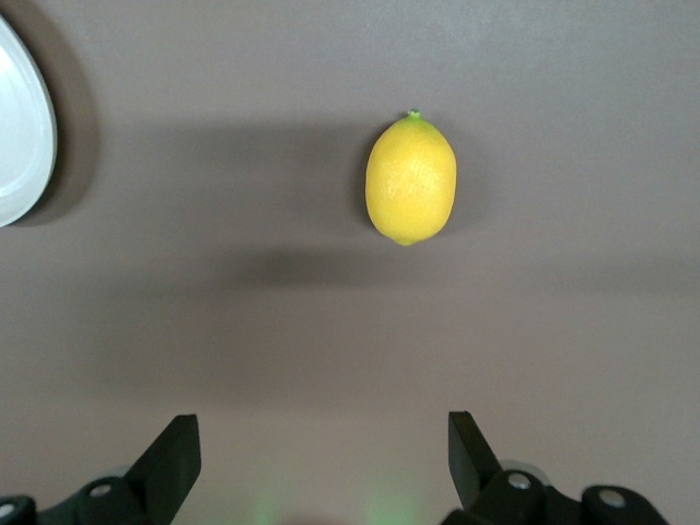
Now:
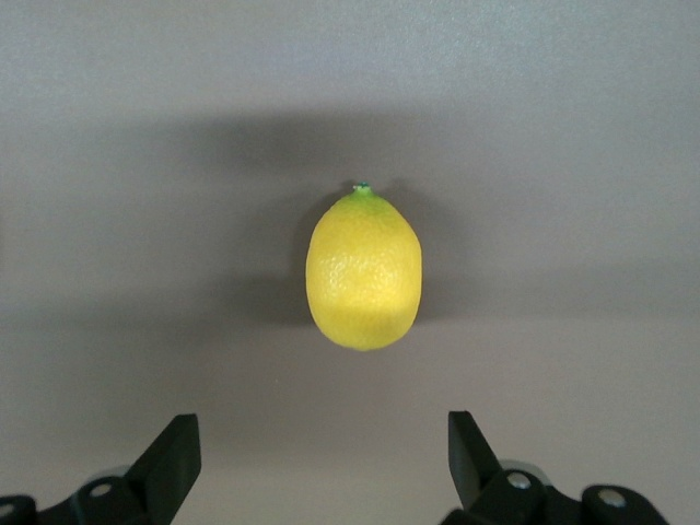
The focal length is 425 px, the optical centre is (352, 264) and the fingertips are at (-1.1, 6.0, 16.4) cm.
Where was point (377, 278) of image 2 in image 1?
[425, 177]
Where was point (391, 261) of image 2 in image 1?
[436, 165]
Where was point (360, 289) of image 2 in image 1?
[412, 184]
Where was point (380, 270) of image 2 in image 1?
[428, 171]
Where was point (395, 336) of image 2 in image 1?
[434, 228]
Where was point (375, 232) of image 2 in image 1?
[426, 143]
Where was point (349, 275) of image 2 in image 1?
[404, 173]
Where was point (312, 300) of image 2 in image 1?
[371, 197]
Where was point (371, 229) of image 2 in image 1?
[423, 140]
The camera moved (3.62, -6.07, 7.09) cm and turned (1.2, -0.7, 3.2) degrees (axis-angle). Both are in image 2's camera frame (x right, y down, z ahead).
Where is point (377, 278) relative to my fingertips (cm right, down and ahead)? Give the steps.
Match in image 1: (425, 177)
Lens distortion: small
Without the rotation = (425, 177) rotated by (-1.2, 0.7, -3.2) degrees = (425, 182)
Disparity in y = 182 - 278 = -96 px
Pixels from centre = 182 - 264 = -82 px
Depth = (focal length * move down - pixels from centre * move ahead) / disparity = (425 * (-6.07) - (-82) * 7.09) / (-96) = (-2579.75 - (-581.38)) / (-96) = -1998.37 / (-96) = 20.8 cm
Right of the camera = (x - centre x) * depth / focal length = (377 - 352) * 20.8 / 425 = 1.2 cm
Down from the camera = (y - centre y) * depth / focal length = (278 - 264) * 20.8 / 425 = 0.7 cm
Offset = (right, down, depth) - fingertips = (1.2, 0.7, 20.8) - (-1.1, 6.0, 16.4) = (2.3, -5.3, 4.4) cm
Would the fingertips close on that exact spot? no
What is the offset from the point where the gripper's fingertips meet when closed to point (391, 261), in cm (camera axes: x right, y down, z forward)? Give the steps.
Match in image 1: (436, 165)
Lens distortion: small
Without the rotation = (436, 165) rotated by (-1.2, 0.7, -3.2) degrees = (436, 169)
Disparity in y = 169 - 261 = -92 px
Pixels from centre = 169 - 264 = -95 px
Depth = (focal length * move down - pixels from centre * move ahead) / disparity = (425 * (-6.07) - (-95) * 7.09) / (-92) = (-2579.75 - (-673.55)) / (-92) = -1906.2 / (-92) = 20.7 cm
Right of the camera = (x - centre x) * depth / focal length = (391 - 352) * 20.7 / 425 = 1.9 cm
Down from the camera = (y - centre y) * depth / focal length = (261 - 264) * 20.7 / 425 = -0.1 cm
Offset = (right, down, depth) - fingertips = (1.9, -0.1, 20.7) - (-1.1, 6.0, 16.4) = (3.0, -6.1, 4.3) cm
Would the fingertips close on that exact spot? no
